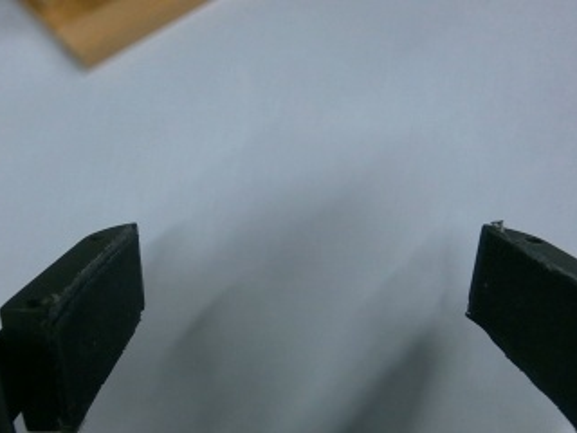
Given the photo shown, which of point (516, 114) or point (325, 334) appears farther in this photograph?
point (516, 114)

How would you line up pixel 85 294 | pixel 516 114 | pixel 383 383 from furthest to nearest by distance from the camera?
pixel 516 114 → pixel 383 383 → pixel 85 294

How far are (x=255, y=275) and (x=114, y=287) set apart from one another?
57 millimetres

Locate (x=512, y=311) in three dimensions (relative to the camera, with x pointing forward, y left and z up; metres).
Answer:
(0.079, -0.044, -0.019)

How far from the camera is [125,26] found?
172 millimetres

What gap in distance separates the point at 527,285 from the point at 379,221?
66 millimetres

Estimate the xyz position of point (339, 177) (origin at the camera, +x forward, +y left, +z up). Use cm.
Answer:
(14.6, -1.9, 1.4)

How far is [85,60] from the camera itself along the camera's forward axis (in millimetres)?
167

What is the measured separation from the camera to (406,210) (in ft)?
0.460

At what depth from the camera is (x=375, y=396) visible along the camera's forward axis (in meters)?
0.113

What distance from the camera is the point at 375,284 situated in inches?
5.04

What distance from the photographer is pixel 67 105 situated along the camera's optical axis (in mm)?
162

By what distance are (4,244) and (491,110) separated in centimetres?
19.2

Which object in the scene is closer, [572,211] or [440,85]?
[572,211]

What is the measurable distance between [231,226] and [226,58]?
83mm

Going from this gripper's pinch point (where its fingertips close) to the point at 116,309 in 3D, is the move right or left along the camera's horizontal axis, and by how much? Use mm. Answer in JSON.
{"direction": "left", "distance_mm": 40}

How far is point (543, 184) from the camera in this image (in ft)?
0.477

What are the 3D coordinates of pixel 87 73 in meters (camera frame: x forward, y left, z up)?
(0.170, 0.090, 0.064)

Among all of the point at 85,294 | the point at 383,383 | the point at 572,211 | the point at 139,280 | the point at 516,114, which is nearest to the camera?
the point at 85,294

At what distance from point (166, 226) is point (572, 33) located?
0.199 metres

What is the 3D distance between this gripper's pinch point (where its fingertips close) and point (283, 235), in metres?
0.023

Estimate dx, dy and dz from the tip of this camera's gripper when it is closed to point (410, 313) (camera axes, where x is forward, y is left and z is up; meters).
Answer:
(0.010, -0.033, -0.023)

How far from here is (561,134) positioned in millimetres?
157

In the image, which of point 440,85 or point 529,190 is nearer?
point 529,190

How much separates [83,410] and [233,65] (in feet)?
0.477

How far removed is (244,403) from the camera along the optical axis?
0.368 ft

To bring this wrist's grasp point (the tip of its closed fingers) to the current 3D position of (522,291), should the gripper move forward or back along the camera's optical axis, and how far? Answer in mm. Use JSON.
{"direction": "back", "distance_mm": 38}
